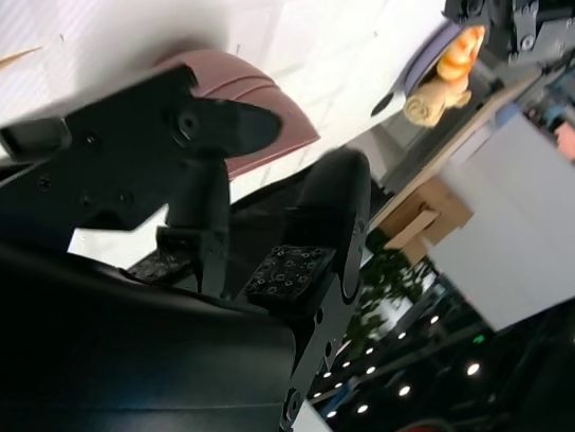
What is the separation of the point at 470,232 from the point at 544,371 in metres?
1.909

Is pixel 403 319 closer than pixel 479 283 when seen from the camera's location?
No

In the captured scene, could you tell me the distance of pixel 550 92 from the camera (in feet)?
7.125

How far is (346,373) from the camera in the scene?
456.0 centimetres

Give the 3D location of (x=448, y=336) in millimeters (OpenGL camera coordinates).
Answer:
(1692, -1260, -4263)

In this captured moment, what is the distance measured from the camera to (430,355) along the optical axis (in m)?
4.355

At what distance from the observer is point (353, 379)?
454.8 cm

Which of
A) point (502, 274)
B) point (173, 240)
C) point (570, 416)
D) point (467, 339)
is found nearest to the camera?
point (173, 240)

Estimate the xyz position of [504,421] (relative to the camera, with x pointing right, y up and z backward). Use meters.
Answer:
(1.696, -1.607, -3.119)

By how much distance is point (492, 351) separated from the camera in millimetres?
3879

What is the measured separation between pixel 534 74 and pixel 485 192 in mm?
586

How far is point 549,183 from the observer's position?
183.9 cm

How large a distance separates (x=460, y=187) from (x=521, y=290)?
2.025 feet

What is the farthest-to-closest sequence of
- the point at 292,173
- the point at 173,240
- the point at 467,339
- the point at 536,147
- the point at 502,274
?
the point at 467,339 → the point at 502,274 → the point at 536,147 → the point at 292,173 → the point at 173,240

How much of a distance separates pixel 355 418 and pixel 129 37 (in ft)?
16.121

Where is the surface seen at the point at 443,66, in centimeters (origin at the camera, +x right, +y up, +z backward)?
(26.0, 24.9, -68.2)

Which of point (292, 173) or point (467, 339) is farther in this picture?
point (467, 339)

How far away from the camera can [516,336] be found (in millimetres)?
3787

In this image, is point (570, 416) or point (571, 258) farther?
point (570, 416)

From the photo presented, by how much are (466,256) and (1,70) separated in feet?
7.490

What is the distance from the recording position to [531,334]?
11.936ft

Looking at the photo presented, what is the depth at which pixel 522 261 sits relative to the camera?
79.32 inches

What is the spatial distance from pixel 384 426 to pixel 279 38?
4817mm
